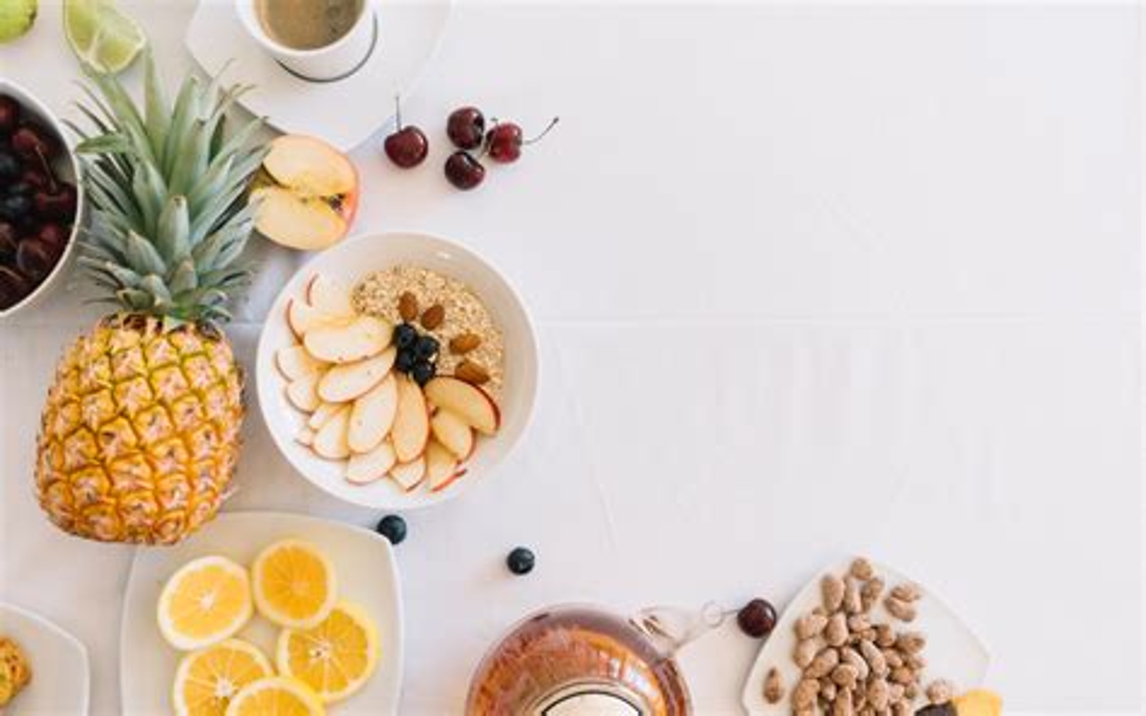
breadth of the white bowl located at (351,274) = 16.2 cm
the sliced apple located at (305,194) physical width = 6.5 cm
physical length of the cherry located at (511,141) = 4.6 cm
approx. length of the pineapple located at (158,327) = 24.8 cm
